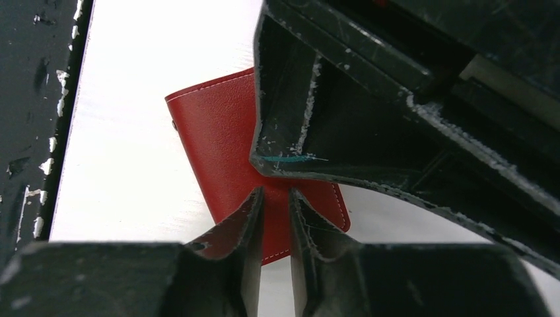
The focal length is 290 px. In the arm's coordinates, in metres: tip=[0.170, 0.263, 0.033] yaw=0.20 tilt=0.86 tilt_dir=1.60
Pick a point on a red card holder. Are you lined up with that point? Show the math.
Red card holder: pixel (212, 110)
Going straight down, the gripper lands at: (267, 184)
Gap right in the picture ~ -0.031 m
Gap up in the picture ~ 0.042 m
Picture right, in the arm's axes = (cos(yaw), sin(yaw)) = (cos(0.20), sin(0.20)) = (0.980, 0.199)
Picture up, in the arm's axes = (-sin(yaw), cos(yaw)) = (-0.199, 0.980)
Move = gap right * picture right + gap up * picture up = -0.031 * (0.980, 0.199) + 0.042 * (-0.199, 0.980) = (-0.039, 0.035) m
Goal = tip + move = (0.170, 0.263) + (-0.039, 0.035) = (0.131, 0.298) m
Distance to move = sqrt((-0.039)**2 + 0.035**2) = 0.052 m
Lined up (within 0.02 m)? 0.052 >= 0.02, so no
